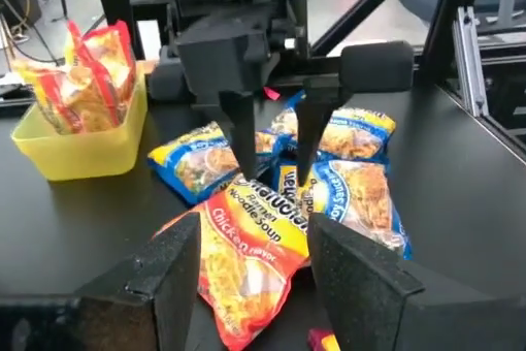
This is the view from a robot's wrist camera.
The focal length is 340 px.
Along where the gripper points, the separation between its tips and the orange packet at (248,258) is 115 millimeters.
